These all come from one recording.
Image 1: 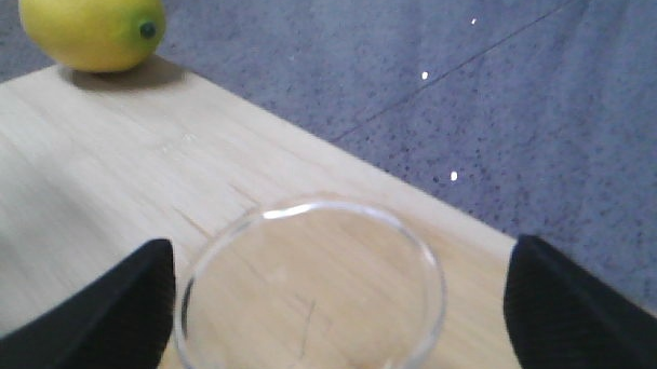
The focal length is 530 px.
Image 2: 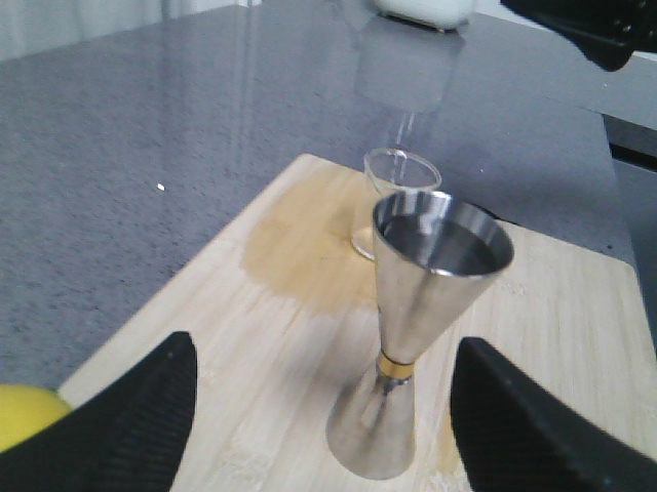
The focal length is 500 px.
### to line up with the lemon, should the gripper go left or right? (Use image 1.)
Left

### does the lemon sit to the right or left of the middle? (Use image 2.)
Left

